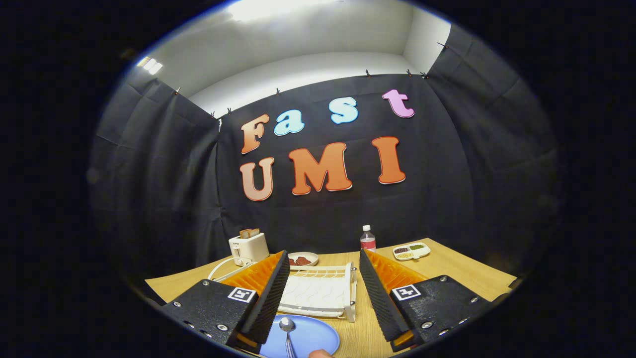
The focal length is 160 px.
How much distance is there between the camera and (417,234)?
77.3cm

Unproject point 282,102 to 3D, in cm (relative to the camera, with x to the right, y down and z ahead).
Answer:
(-29.8, -71.8, 105.5)

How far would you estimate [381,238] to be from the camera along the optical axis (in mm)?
815

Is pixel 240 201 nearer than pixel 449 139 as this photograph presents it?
No

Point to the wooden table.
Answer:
(447,270)

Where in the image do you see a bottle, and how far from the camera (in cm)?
[367,239], 56.2 cm

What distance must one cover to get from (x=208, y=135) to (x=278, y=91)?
28.09 inches

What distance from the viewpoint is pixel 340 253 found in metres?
0.85

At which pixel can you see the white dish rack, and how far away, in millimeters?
(320, 294), 369 millimeters

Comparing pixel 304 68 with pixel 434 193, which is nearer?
pixel 434 193

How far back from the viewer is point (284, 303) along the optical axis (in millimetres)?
327

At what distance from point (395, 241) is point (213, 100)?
224.8 centimetres

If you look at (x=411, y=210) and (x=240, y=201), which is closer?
(x=411, y=210)

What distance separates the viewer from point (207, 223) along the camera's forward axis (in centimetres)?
90.9

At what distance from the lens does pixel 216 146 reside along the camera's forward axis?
1109 millimetres

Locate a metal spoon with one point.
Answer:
[287,330]

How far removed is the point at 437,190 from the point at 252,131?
131.7 cm

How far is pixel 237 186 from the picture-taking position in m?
1.03

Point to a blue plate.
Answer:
(310,337)

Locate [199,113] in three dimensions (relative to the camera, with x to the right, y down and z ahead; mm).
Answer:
(-1042, -705, 943)

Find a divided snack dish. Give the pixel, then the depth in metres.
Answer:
(411, 250), 0.564 metres

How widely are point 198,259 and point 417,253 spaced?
4.120 ft

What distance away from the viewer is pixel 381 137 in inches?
34.61
